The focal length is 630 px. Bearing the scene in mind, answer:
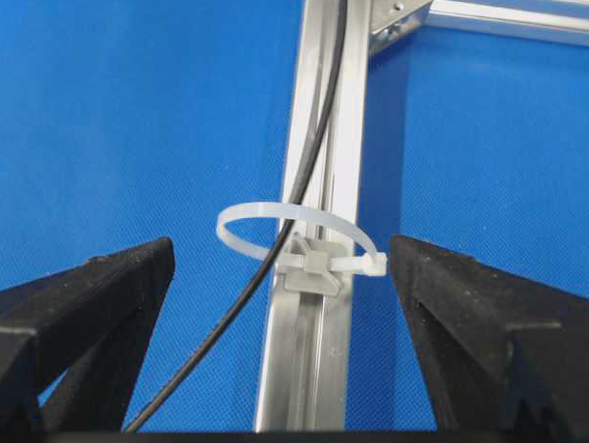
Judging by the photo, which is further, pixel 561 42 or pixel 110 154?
pixel 561 42

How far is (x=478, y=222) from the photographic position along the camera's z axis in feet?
0.891

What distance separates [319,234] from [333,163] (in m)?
0.035

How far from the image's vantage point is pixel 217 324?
0.240 metres

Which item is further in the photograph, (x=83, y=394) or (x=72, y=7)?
(x=72, y=7)

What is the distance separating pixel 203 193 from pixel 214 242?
0.023 metres

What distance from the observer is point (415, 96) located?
11.68 inches

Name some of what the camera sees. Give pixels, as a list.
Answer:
- wire (299, 194)

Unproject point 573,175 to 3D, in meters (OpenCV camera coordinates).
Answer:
(0.126, -0.021, 0.285)

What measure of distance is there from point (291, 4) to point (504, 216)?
14.7cm

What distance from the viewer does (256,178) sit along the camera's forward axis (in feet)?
0.893

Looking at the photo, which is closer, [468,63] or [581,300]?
[581,300]

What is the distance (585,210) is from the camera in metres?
0.277

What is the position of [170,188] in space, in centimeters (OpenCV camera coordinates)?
(-5.3, -1.4, 26.7)

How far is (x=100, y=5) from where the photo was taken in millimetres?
305

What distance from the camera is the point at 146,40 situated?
299 millimetres

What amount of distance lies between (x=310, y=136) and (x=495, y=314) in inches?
6.47

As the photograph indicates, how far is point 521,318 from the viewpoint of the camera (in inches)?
3.81
